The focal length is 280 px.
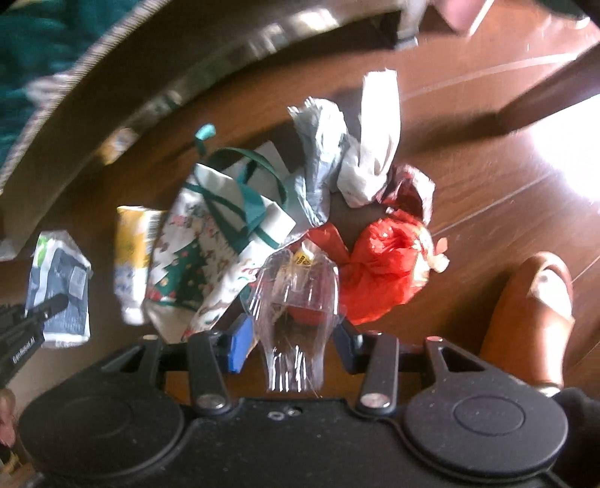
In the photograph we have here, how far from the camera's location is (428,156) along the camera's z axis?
9.55 inches

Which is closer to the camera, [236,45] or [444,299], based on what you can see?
[236,45]

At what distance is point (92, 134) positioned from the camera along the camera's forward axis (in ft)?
0.587

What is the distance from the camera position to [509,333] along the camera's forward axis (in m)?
0.204

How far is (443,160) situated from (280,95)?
0.593 ft

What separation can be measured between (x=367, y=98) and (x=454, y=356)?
9.43 inches

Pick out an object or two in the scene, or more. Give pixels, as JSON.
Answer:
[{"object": "clear plastic pack", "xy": [295, 300]}]

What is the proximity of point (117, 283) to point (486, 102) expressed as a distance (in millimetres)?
457

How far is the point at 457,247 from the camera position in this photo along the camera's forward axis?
246 mm

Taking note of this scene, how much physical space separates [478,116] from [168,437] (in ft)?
1.137

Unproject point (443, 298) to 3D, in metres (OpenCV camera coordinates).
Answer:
(0.152, 0.044, 0.252)

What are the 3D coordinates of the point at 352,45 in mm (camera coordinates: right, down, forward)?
(66, -233, 242)

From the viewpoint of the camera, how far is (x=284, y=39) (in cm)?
18.7

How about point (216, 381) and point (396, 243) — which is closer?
point (216, 381)

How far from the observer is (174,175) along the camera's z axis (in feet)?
0.967

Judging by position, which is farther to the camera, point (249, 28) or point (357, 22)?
point (357, 22)

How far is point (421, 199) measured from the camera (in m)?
0.216

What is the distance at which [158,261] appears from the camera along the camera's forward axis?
265mm
